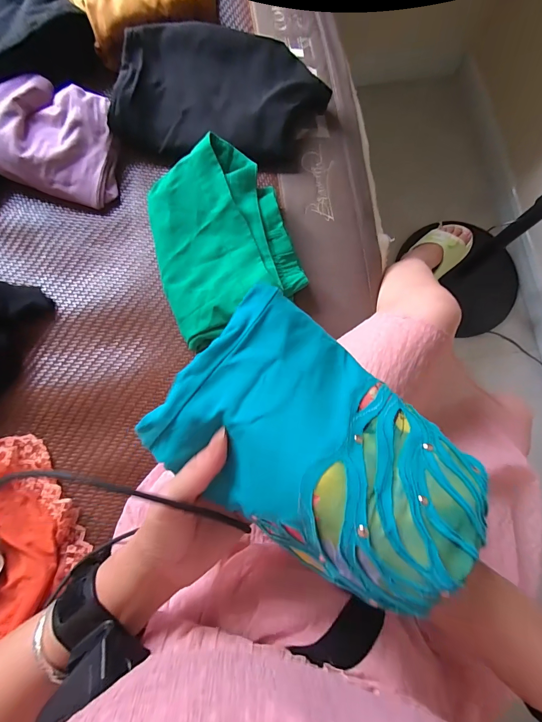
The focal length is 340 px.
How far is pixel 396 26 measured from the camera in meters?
0.973

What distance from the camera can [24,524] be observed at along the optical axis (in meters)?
0.397

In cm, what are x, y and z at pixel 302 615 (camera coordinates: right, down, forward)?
(2.4, 19.6, 26.3)

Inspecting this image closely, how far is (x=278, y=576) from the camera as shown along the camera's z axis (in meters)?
0.279

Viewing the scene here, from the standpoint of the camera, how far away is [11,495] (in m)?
0.401

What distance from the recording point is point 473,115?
1.011 meters

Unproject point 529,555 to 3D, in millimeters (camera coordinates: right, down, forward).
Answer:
(307, 231, 405)

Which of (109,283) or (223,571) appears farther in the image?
(109,283)

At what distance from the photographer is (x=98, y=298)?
477 millimetres

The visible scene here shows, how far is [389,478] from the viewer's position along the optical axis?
0.198 meters

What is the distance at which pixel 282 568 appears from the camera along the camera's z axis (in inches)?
11.10

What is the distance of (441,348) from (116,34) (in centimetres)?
62.9

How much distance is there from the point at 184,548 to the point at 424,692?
221 millimetres

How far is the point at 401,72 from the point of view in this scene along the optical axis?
3.376 ft

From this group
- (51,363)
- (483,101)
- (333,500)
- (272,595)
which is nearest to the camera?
(333,500)

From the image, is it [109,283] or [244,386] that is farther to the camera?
[109,283]

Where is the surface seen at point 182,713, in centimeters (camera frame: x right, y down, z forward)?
(-3.9, 15.6, 15.2)

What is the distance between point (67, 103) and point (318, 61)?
0.383 meters

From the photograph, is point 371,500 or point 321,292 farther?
point 321,292

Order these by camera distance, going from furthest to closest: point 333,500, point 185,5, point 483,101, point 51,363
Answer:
1. point 483,101
2. point 185,5
3. point 51,363
4. point 333,500

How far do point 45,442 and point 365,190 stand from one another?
57.6 centimetres

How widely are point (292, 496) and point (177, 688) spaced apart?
0.104m

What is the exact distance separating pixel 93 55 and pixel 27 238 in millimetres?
300
